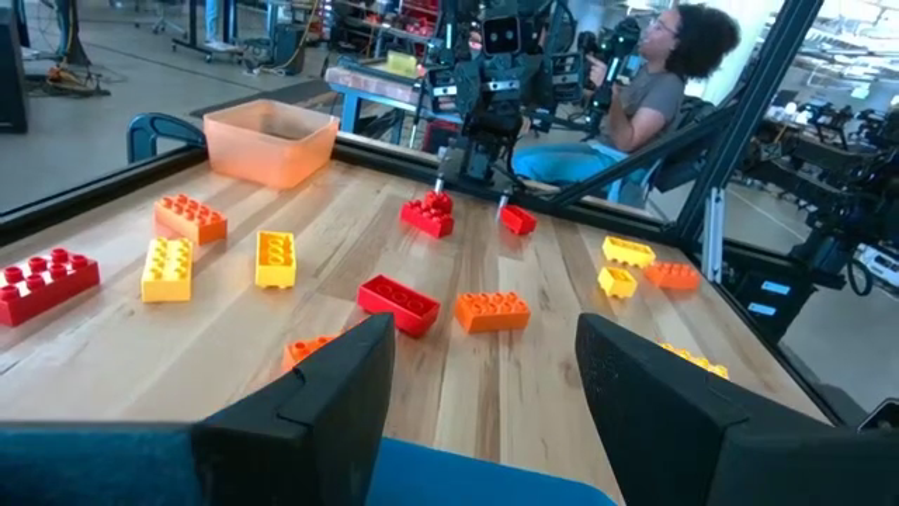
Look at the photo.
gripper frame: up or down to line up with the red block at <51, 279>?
In the gripper frame, the vertical direction toward the red block at <51, 279> is down.
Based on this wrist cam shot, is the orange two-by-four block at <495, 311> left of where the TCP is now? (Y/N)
N
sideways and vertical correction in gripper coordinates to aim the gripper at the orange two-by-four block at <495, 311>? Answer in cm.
Move the gripper 2.7 centimetres right and 13.0 centimetres down.
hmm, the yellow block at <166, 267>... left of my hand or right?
It's left for the yellow block at <166, 267>.
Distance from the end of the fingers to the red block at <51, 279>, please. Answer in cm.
Distance is 35.1 centimetres.
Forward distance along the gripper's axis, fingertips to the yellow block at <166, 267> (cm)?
Close to 22.9 centimetres.
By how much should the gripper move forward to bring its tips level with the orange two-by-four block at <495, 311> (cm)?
27.1 centimetres in the pointing direction.
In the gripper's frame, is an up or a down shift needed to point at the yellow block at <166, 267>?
For pointing at the yellow block at <166, 267>, the required vertical shift in gripper coordinates is down.
